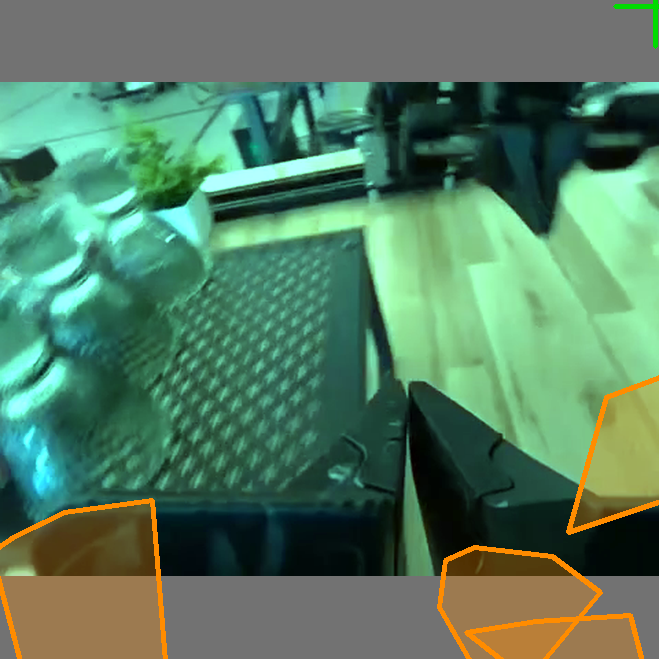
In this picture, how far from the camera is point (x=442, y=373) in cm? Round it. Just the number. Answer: 38
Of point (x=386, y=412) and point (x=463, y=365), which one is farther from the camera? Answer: point (x=463, y=365)
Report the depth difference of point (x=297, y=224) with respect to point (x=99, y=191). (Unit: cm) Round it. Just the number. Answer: 37
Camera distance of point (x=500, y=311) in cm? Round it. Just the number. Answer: 42
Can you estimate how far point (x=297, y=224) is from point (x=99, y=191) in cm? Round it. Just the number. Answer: 38
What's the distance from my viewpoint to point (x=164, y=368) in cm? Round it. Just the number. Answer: 26
